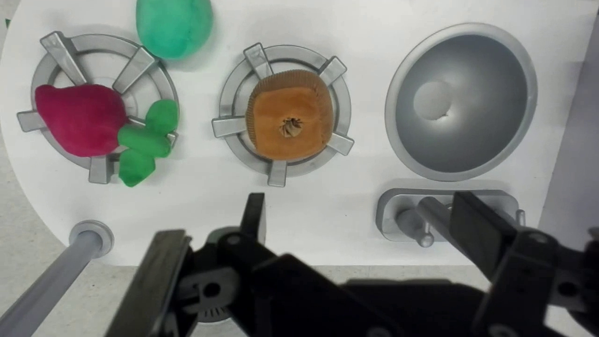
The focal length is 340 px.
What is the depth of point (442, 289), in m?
0.094
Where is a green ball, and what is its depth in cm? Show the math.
Position in the image: (175, 21)
Endpoints: (137, 29), (211, 29)
Apparent size = 211 − 137 = 74 px
Real size ≈ 5.8 cm
Depth = focal length × real size / apparent size = 340 × 5.8 / 74 = 26.6 cm
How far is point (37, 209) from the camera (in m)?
0.359
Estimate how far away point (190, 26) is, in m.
0.274
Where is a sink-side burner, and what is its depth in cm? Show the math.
Position in the image: (277, 59)
Endpoints: (268, 184), (306, 48)
Apparent size = √((306 − 268)² + (184 − 48)²) = 141 px
Real size ≈ 14.1 cm
Depth = focal length × real size / apparent size = 340 × 14.1 / 141 = 34.0 cm
